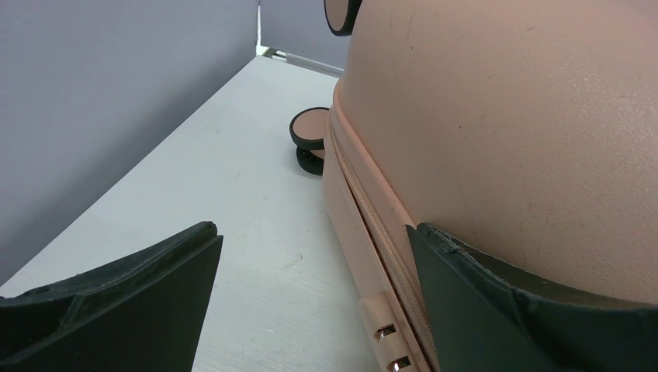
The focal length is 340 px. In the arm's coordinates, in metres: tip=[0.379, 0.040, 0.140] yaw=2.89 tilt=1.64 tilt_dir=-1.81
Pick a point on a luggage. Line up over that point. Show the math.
Luggage: pixel (490, 122)
Where the gripper would land: (293, 338)
Error right in the image ≈ 0.055 m
Error up in the image ≈ 0.009 m
Image right, in the arm's axes = (cos(yaw), sin(yaw)) = (cos(2.89), sin(2.89)) = (-0.969, 0.249)
Image up, in the arm's axes = (-sin(yaw), cos(yaw)) = (-0.249, -0.969)
Move = error right × image right + error up × image up = 0.055 × (-0.969, 0.249) + 0.009 × (-0.249, -0.969) = (-0.056, 0.005) m
Target = tip + move = (0.379, 0.040) + (-0.056, 0.005) = (0.323, 0.045) m
Length of the move = √((-0.056)² + 0.005²) = 0.056 m
Lined up before the move (within 0.02 m)? 0.056 ≥ 0.02, so no
